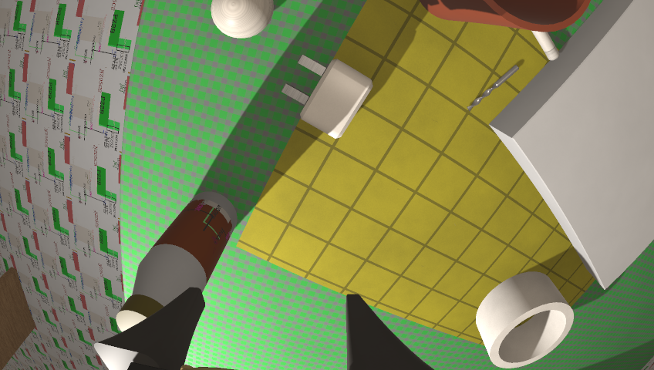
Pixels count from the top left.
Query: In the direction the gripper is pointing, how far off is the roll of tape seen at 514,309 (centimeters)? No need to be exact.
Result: 8 cm.
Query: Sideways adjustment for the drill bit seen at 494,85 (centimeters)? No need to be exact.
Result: Right: 14 cm.
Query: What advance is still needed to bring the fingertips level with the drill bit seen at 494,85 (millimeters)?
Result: 121 mm.
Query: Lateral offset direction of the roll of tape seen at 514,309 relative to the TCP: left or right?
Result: Right.
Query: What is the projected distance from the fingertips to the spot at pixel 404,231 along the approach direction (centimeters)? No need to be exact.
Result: 12 cm.
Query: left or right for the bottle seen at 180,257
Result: Left.
